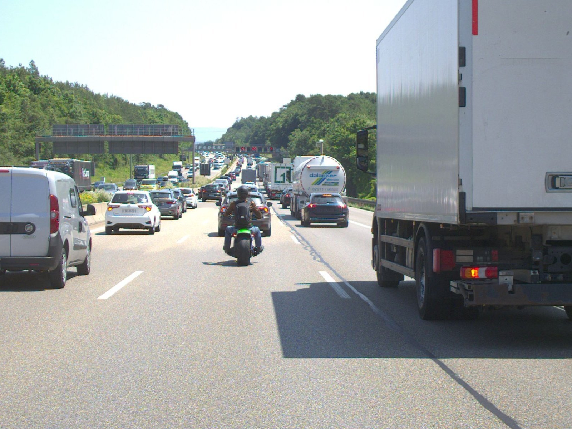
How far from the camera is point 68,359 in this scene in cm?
1096

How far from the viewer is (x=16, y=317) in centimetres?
1450

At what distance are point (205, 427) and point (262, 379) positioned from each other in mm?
1975

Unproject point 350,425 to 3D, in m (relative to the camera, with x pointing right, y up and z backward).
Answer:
(0.42, -1.37, -7.98)

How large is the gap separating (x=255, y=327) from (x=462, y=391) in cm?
460

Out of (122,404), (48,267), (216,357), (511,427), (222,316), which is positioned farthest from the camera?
(48,267)

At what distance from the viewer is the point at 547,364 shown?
433 inches

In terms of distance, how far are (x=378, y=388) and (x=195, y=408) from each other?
1.64 meters

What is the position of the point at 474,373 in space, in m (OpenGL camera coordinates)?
(1.61, -1.35, -10.48)

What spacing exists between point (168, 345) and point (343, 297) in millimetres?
6044

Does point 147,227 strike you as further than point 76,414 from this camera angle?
Yes

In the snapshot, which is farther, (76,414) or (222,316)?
(222,316)

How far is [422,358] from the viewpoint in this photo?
11.4 meters

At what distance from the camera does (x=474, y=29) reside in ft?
37.0

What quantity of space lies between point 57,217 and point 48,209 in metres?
0.21

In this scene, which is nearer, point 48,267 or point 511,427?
point 511,427

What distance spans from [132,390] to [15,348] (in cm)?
273

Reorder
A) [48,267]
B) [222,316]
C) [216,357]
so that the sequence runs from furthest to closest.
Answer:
1. [48,267]
2. [222,316]
3. [216,357]

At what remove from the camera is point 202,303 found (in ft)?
54.3

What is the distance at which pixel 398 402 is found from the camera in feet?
29.2

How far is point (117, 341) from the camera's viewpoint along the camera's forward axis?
1232 centimetres

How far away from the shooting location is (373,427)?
7987 mm

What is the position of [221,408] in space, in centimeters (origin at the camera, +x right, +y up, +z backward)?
(-45, -136, -864)
